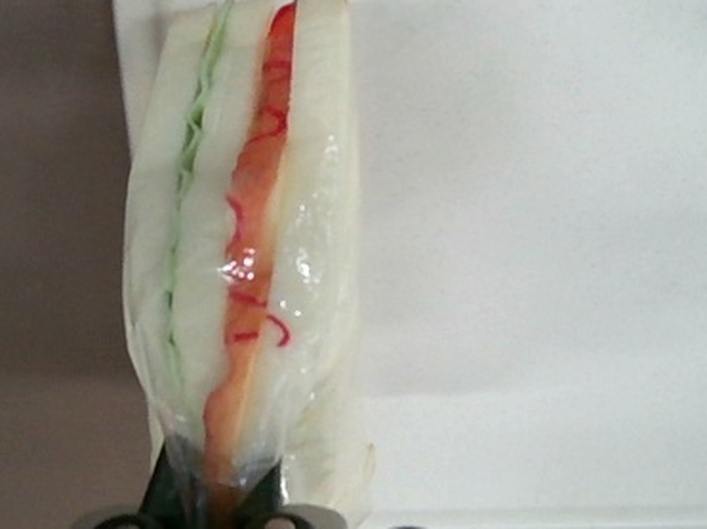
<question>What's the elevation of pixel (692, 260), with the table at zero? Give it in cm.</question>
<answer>about 0.0 cm</answer>
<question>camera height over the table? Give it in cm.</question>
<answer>about 24.8 cm</answer>
